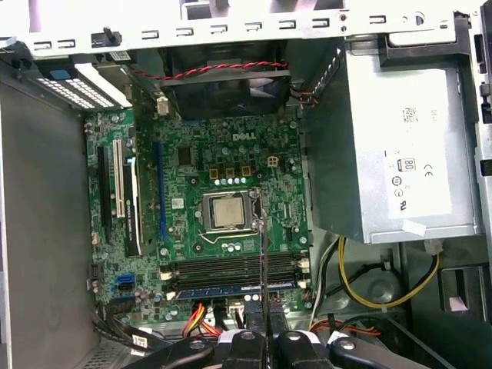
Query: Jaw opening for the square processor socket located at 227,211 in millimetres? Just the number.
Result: 55
